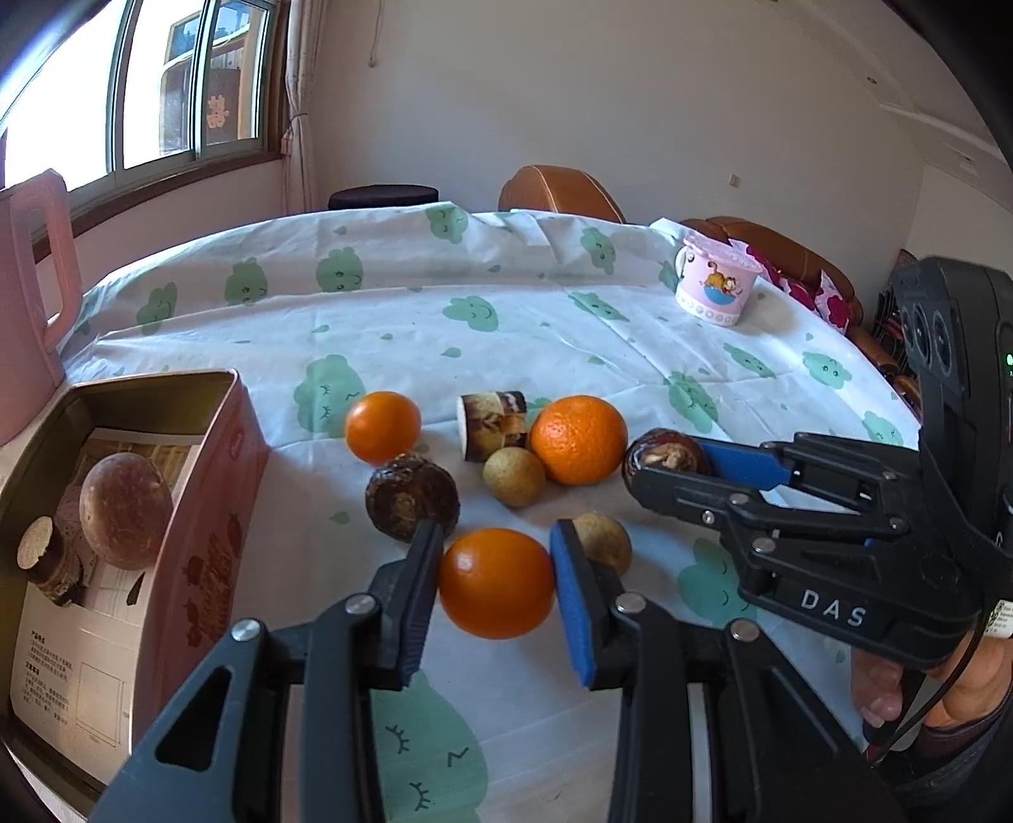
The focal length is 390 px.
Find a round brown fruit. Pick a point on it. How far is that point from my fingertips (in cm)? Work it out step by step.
Where the fingertips would meet: pixel (494, 534), depth ≈ 13.1 cm
Round brown fruit: pixel (515, 475), depth ≈ 16.1 cm
Ahead = object depth - fingertip depth = 16.1 - 13.1 = 3.0 cm
Right of the fingertips ≈ 0.8 cm
Down from the fingertips ≈ -1.7 cm
Total distance = sqrt(ahead^2 + right^2 + down^2) = sqrt(3.0^2 + 0.8^2 + (-1.7)^2) = 3.5 cm
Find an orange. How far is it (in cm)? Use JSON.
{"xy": [497, 578], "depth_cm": 9.7}
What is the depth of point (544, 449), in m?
0.170
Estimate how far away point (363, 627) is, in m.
0.069
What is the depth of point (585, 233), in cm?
40.4
